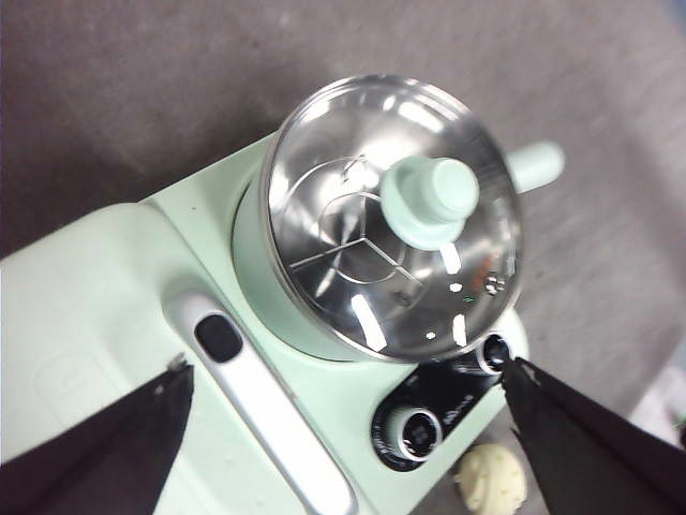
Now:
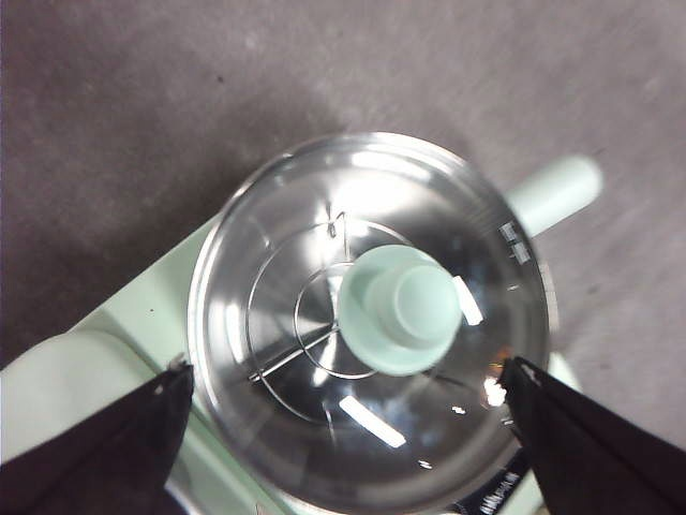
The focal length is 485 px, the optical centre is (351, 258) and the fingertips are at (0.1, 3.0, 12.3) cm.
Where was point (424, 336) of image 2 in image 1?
[450, 211]
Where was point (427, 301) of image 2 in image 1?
[453, 186]
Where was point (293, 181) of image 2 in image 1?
[338, 111]
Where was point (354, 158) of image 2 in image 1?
[386, 101]
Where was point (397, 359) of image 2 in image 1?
[422, 236]
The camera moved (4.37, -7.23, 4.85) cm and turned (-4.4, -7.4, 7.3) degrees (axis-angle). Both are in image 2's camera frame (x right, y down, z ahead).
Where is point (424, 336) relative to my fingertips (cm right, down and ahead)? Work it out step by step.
Match in image 1: (450, 211)
Lens distortion: small
Corrected for the turn = (450, 211) rotated by (4.4, 7.4, -7.3) degrees = (509, 154)
Parallax in y = 154 - 336 = -182 px
Pixels from centre = 154 - 258 = -104 px
Depth = (focal length * move down - pixels from centre * move ahead) / parallax = (485 * (-7.23) - (-104) * 4.85) / (-182) = (-3506.55 - (-504.4)) / (-182) = -3002.15 / (-182) = 16.5 cm
Right of the camera = (x - centre x) * depth / focal length = (424 - 351) * 16.5 / 485 = 2.5 cm
Down from the camera = (y - centre y) * depth / focal length = (336 - 258) * 16.5 / 485 = 2.7 cm
Offset = (right, down, depth) - fingertips = (2.5, 2.7, 16.5) - (0.1, 3.0, 12.3) = (2.4, -0.3, 4.2) cm
Would closing now pinch that exact spot? no
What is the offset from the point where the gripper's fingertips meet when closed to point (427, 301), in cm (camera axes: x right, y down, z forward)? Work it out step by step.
Match in image 1: (453, 186)
Lens distortion: small
Corrected for the turn = (453, 186) rotated by (4.4, 7.4, -7.3) degrees = (510, 127)
Parallax in y = 127 - 301 = -174 px
Pixels from centre = 127 - 258 = -131 px
Depth = (focal length * move down - pixels from centre * move ahead) / parallax = (485 * (-7.23) - (-131) * 4.85) / (-174) = (-3506.55 - (-635.35)) / (-174) = -2871.2 / (-174) = 16.5 cm
Right of the camera = (x - centre x) * depth / focal length = (427 - 351) * 16.5 / 485 = 2.6 cm
Down from the camera = (y - centre y) * depth / focal length = (301 - 258) * 16.5 / 485 = 1.5 cm
Offset = (right, down, depth) - fingertips = (2.6, 1.5, 16.5) - (0.1, 3.0, 12.3) = (2.5, -1.5, 4.2) cm
Would closing now pinch that exact spot? no
